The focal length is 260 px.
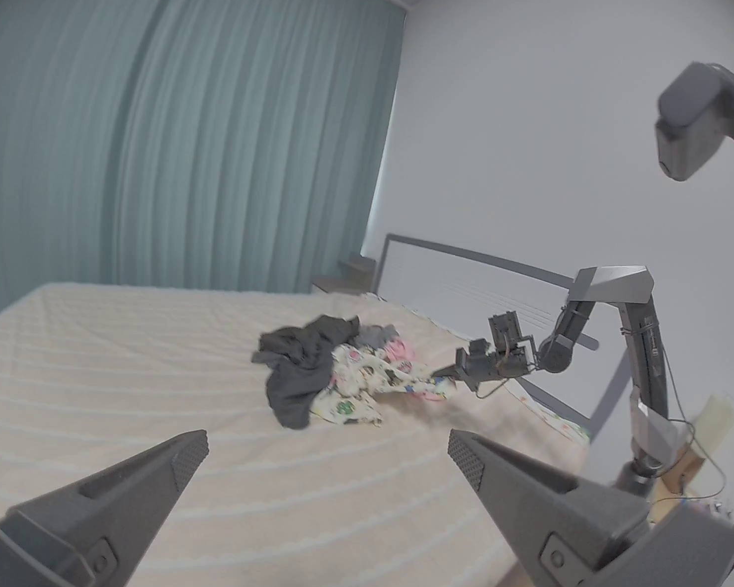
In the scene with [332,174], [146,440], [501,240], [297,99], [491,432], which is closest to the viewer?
[146,440]

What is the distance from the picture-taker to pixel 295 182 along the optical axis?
158.4cm

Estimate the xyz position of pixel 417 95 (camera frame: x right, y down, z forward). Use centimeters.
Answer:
(39.6, -138.3, 155.3)

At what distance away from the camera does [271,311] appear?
1102 mm

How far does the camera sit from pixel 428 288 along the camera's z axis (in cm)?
141.7

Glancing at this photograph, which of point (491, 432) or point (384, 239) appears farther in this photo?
point (384, 239)

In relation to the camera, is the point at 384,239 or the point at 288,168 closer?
the point at 288,168

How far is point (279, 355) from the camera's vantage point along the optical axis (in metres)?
0.704

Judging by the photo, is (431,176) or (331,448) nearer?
(331,448)

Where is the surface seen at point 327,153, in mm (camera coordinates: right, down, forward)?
(-253, -980, 1653)

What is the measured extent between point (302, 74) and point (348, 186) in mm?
850

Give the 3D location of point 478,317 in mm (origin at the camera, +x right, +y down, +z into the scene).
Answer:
(512, 104, 1142)

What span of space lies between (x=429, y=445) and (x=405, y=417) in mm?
102

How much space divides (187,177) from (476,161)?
62.37 inches

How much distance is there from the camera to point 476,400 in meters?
0.751

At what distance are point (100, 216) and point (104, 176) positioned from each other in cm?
23.7

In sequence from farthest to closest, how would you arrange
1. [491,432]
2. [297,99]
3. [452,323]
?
[297,99], [452,323], [491,432]

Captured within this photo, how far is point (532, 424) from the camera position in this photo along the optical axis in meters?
0.671

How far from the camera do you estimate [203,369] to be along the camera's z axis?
58.0 centimetres

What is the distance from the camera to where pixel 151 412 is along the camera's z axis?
1.236 ft

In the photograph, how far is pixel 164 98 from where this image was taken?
38.13 inches

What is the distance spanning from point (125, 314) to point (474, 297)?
4.831 feet

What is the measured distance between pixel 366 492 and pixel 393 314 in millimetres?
828
